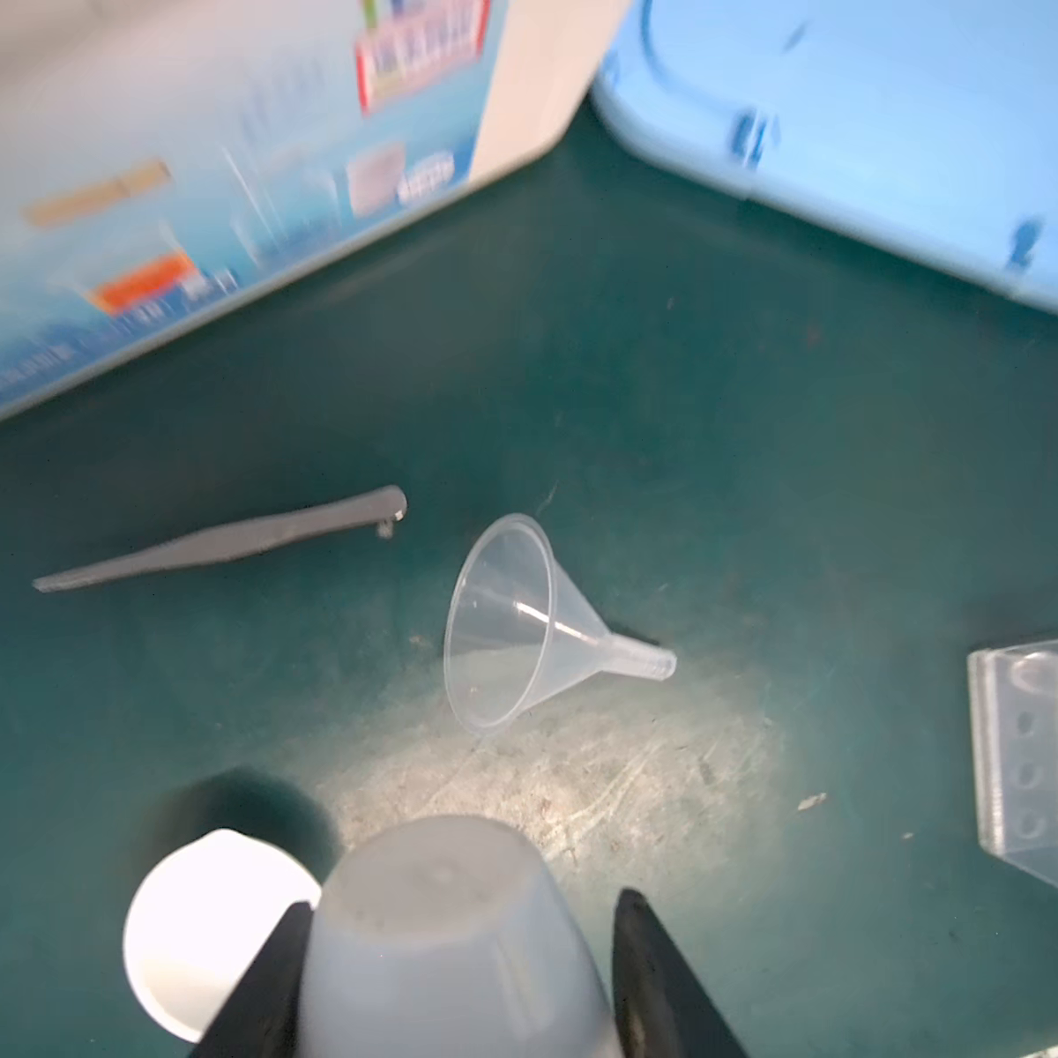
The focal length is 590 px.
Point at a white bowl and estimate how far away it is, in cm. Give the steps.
Location: (191, 926)
Opposite edges: (137, 999), (270, 844)
Apparent size = sqrt((270 - 137)^2 + (999 - 844)^2) = 204 px
True size ≈ 6.3 cm
Depth = focal length * true size / apparent size = 590 * 6.3 / 204 = 18.2 cm
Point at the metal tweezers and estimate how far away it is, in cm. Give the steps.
Location: (217, 540)
Opposite edges: (45, 592), (406, 507)
Apparent size = sqrt((406 - 45)^2 + (592 - 507)^2) = 371 px
True size ≈ 12.5 cm
Depth = focal length * true size / apparent size = 590 * 12.5 / 371 = 19.9 cm
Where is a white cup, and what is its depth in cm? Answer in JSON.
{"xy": [445, 942], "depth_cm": 7.6}
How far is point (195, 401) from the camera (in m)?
0.200
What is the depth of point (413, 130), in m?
0.145
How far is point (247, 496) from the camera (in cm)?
20.4
